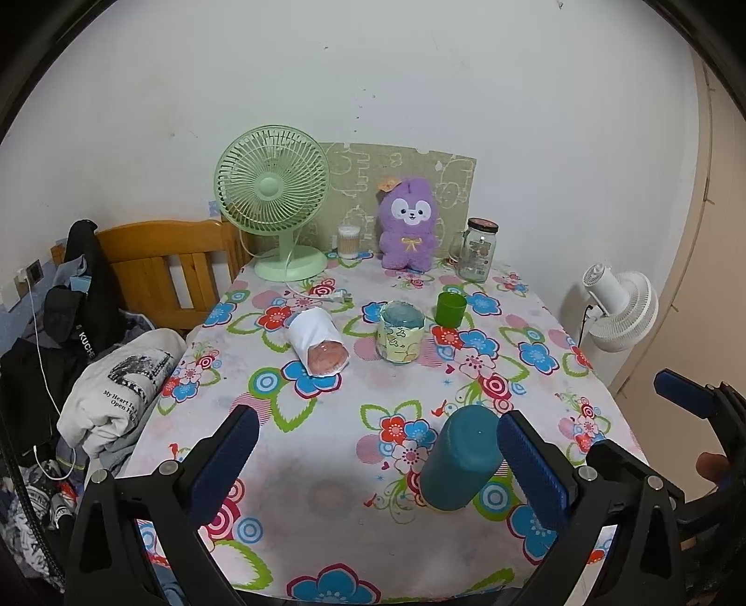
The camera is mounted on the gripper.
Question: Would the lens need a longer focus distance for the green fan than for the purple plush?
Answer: no

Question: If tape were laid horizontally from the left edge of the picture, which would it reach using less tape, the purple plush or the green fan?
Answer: the green fan

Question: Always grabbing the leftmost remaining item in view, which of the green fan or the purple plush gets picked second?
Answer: the purple plush

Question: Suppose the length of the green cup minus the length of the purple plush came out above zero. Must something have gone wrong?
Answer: yes

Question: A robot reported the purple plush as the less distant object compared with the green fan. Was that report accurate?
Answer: no

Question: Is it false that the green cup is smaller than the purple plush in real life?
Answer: no

